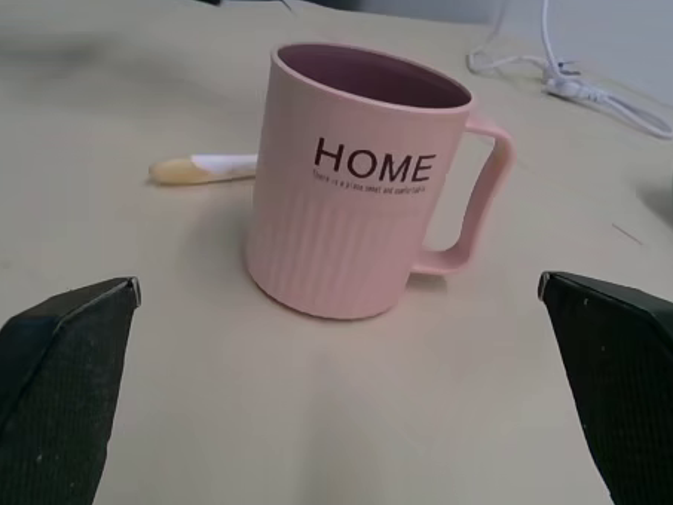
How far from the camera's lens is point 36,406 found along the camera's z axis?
0.06 metres

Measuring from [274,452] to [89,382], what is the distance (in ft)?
0.40

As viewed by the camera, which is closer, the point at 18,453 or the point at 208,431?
the point at 18,453

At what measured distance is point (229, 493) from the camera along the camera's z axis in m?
0.17

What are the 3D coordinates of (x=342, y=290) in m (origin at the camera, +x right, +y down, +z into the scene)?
(0.002, 0.015, 0.235)

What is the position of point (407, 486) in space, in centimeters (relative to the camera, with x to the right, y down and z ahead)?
(2.3, 7.5, 19.0)

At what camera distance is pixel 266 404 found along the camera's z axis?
0.20 metres

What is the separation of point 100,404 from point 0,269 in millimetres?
177

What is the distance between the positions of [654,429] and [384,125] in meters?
0.14

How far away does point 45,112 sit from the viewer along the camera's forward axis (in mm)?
348

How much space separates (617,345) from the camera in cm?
8.1

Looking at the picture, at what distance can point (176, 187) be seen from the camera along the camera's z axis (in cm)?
30.9

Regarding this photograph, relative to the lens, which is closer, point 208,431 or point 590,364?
point 590,364

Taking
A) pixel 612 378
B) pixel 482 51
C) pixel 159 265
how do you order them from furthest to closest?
pixel 482 51
pixel 159 265
pixel 612 378

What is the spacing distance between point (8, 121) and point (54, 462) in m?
0.32

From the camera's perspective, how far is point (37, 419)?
0.06 m

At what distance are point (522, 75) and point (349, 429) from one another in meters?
0.63

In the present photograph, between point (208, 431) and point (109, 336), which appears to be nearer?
point (109, 336)

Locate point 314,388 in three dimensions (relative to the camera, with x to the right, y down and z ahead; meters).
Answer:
(-0.008, 0.050, 0.216)

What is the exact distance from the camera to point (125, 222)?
27.3cm

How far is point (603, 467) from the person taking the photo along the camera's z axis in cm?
8.4

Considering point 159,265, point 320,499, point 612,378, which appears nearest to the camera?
point 612,378

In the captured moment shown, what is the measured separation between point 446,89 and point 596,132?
1.345ft
